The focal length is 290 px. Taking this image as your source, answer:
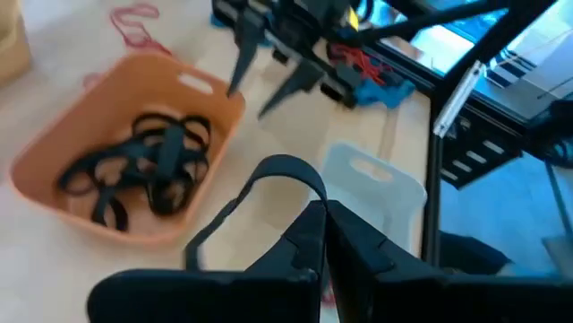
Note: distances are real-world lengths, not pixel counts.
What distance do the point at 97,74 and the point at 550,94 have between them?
12.169 feet

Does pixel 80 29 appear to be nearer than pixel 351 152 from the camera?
No

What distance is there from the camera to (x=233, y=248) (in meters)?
0.324

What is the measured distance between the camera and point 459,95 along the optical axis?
54.9 centimetres

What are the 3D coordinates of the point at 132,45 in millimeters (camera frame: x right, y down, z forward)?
(-233, -178, 429)

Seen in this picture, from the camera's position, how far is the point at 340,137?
1.549 ft

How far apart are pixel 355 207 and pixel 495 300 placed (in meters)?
0.380

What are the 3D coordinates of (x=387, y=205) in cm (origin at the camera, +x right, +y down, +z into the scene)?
(13.7, 5.6, 40.3)

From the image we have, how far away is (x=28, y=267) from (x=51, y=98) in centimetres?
20.0

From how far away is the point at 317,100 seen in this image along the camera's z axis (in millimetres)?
501

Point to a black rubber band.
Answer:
(285,165)

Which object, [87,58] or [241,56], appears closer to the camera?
[241,56]

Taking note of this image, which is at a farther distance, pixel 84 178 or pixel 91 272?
pixel 84 178

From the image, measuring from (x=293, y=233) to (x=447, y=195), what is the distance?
1791 millimetres

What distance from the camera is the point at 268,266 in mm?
60

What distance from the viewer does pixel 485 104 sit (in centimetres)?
64.2

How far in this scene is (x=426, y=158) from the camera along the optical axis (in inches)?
20.47

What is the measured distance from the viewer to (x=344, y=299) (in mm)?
66
